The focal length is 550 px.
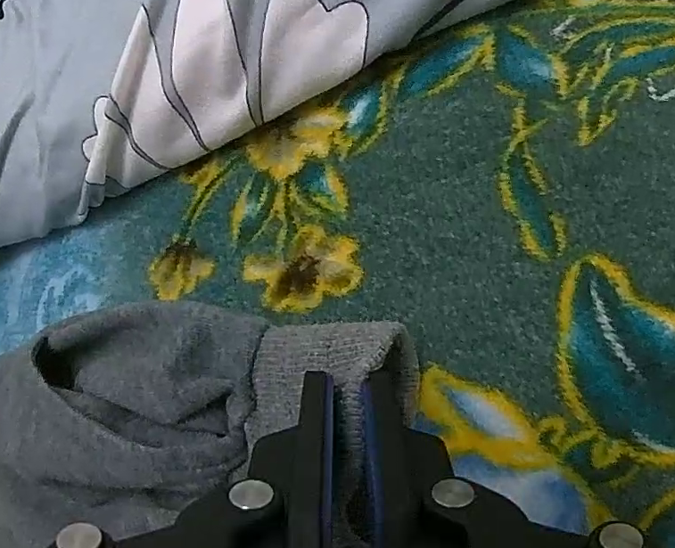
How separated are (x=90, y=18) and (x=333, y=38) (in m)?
0.12

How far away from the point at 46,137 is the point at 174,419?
0.14 m

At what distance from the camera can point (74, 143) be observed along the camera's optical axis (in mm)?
206

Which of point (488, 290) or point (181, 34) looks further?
point (181, 34)

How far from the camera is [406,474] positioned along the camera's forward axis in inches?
3.49

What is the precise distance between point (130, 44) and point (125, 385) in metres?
0.13

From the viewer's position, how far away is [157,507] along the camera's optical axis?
150mm

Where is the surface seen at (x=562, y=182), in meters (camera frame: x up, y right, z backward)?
(0.025, 0.063, -0.143)

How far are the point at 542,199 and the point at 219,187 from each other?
0.383ft

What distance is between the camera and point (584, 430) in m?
0.12

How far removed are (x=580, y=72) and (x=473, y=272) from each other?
7.1 centimetres

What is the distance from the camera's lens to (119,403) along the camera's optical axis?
0.505 ft

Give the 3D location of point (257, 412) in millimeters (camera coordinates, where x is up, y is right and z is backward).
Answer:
(-37, -22, -144)

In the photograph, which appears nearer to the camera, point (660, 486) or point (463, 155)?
point (660, 486)

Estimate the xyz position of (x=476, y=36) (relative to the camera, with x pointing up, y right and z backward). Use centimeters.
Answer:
(7.9, 4.7, -16.7)

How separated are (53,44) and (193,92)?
9.5 centimetres

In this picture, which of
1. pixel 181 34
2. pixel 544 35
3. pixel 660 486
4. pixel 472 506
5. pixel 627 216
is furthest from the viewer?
pixel 181 34

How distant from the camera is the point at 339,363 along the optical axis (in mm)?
127

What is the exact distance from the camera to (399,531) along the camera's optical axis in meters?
0.08

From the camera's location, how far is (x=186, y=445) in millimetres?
149

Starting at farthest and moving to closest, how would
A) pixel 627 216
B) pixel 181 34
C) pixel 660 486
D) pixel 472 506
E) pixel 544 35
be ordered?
pixel 181 34 > pixel 544 35 > pixel 627 216 > pixel 660 486 > pixel 472 506

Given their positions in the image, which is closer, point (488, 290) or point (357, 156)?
point (488, 290)

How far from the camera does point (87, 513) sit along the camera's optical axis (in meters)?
0.15
